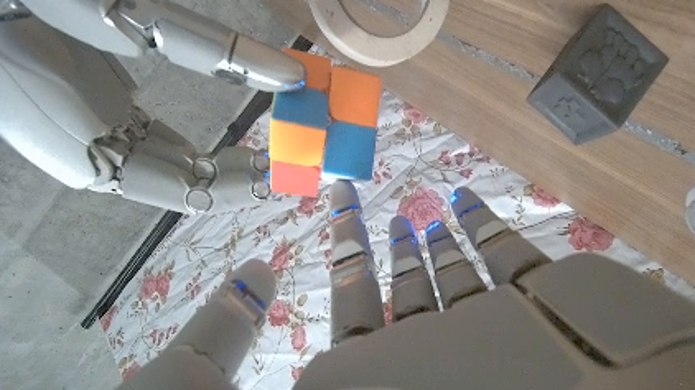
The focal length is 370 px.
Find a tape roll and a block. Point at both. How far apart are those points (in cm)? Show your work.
Tape roll: pixel (379, 51), depth ≈ 29.0 cm
Block: pixel (610, 63), depth ≈ 23.7 cm
Offset across the image ≈ 15.4 cm
Depth offset = 29.0 − 23.7 = 5.3 cm
Distance = √(offset across the image² + depth offset²) = √(15.4² + 5.3²) = 16.3 cm
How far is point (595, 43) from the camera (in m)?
0.239
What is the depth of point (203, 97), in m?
0.887
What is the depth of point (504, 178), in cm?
61.7
